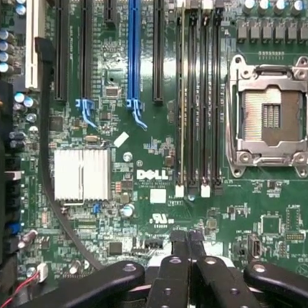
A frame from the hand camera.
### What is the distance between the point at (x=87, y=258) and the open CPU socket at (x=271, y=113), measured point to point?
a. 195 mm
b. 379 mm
a.

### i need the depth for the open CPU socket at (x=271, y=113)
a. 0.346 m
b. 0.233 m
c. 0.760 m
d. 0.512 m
b.

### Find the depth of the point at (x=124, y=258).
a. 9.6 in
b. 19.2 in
a.

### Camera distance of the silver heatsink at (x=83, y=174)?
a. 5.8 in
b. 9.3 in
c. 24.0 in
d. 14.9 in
b.

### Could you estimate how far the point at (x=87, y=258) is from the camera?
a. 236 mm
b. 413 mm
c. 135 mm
a.

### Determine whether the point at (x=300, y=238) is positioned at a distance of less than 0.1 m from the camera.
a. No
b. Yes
a.

